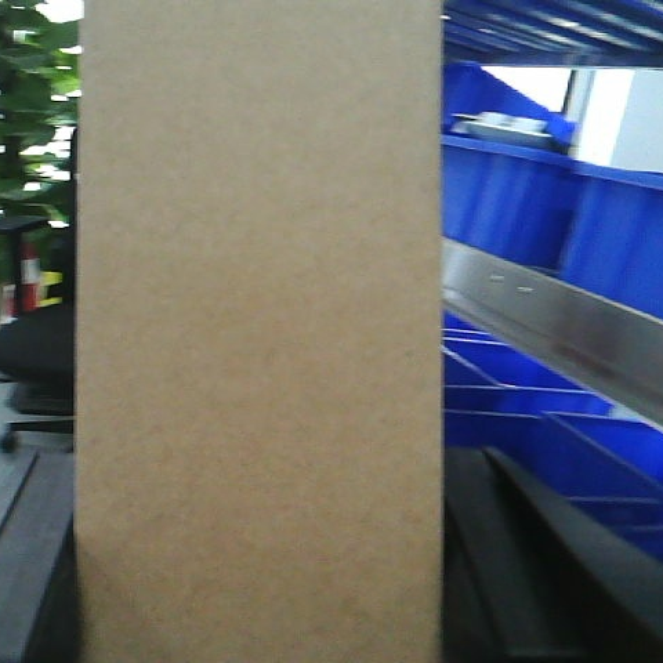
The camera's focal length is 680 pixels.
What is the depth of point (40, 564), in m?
0.080
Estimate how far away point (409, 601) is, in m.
0.086
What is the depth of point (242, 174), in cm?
8.7
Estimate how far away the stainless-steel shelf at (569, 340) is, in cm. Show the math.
True size ≈ 10.8 cm
Opposite edges: (553, 369), (595, 296)
Apparent size = √((595 - 553)² + (369 - 296)²) = 84 px
Distance = focal length × true size / apparent size = 680 × 10.8 / 84 = 87.4 cm
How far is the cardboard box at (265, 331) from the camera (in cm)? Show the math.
True size ≈ 4.6 cm
Opposite edges: (78, 331), (438, 331)
Apparent size = 438 - 78 = 360 px
Distance = focal length × true size / apparent size = 680 × 4.6 / 360 = 8.7 cm
